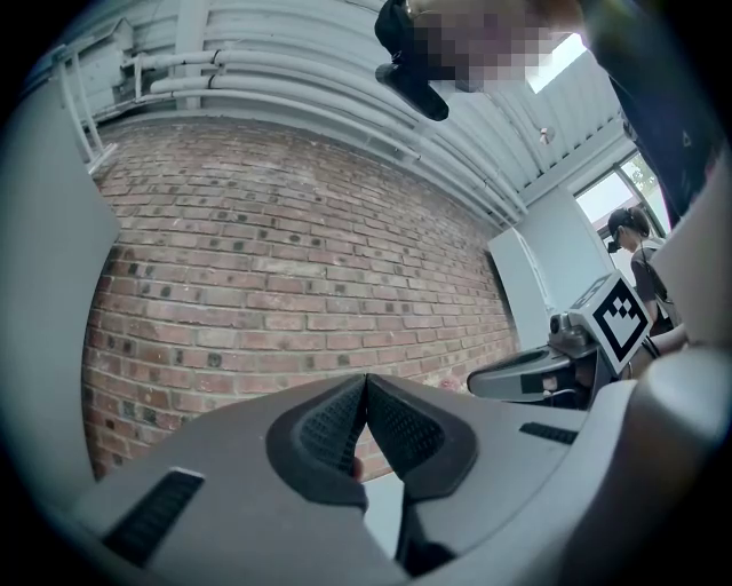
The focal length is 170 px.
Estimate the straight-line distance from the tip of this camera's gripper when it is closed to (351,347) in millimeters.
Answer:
472

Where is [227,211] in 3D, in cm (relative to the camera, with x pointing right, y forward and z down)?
(-52.4, 52.1, -29.8)

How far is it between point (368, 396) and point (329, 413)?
0.119 feet

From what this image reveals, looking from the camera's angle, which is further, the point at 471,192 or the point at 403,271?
the point at 471,192

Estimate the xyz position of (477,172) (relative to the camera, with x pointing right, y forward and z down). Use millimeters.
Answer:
(1166, 1403, -1217)

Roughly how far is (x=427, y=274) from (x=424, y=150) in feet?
3.74

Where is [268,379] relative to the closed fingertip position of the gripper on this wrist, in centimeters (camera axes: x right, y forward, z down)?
(-27.7, 30.3, 19.8)

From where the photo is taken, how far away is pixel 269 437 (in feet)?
0.14

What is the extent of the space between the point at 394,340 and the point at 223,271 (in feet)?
2.10

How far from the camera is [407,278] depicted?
0.80 metres

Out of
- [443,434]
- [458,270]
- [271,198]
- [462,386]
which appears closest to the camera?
[443,434]

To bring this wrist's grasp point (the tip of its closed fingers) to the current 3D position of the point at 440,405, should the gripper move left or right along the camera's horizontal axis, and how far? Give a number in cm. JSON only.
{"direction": "right", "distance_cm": 2.2}

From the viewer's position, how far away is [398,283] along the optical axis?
766 mm

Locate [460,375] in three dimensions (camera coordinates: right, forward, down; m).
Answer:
(0.467, 0.733, 0.425)

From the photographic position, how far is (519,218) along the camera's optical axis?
194.9 centimetres

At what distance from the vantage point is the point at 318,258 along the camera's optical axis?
0.63 m

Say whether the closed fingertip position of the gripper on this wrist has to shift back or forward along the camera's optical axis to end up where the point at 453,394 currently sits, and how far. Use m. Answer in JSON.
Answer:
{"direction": "back", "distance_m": 0.042}

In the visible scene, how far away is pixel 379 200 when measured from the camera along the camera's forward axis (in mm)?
952

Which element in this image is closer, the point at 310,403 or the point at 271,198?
the point at 310,403

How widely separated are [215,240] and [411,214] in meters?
1.04

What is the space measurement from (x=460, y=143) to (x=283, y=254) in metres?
1.73

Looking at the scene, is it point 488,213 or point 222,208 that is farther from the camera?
point 488,213

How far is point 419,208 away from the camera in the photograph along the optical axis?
1.14m

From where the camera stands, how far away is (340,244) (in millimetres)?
698

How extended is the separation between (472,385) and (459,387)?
0.46 metres

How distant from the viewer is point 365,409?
0.10 m

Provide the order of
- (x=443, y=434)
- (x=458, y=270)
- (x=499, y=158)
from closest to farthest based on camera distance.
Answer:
(x=443, y=434) < (x=458, y=270) < (x=499, y=158)
